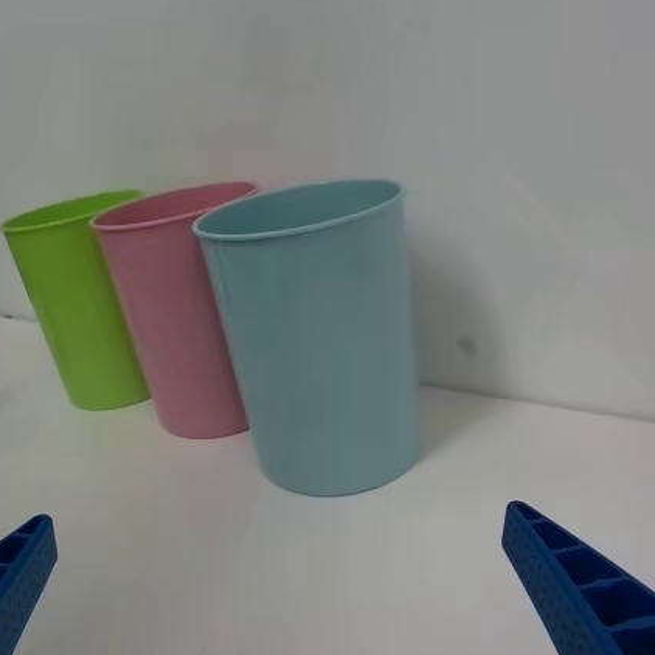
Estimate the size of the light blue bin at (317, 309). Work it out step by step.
Actual size ~ 26.5 cm
Edges: (296, 187), (321, 494)
Size in pixels = sqrt((321 - 296)**2 + (494 - 187)**2) = 308 px
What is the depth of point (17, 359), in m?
0.91
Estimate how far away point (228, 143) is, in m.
0.64
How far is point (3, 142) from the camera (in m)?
0.87
